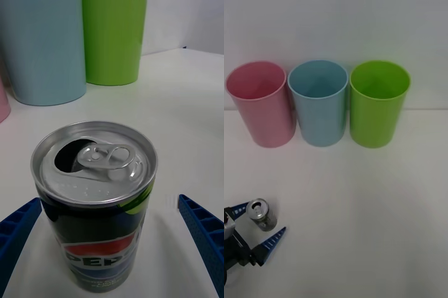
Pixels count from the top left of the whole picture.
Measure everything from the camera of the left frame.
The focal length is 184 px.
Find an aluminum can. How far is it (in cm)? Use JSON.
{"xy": [96, 205], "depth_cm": 6.2}
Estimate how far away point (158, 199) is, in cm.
18.3
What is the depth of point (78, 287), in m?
0.12
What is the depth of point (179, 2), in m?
0.65
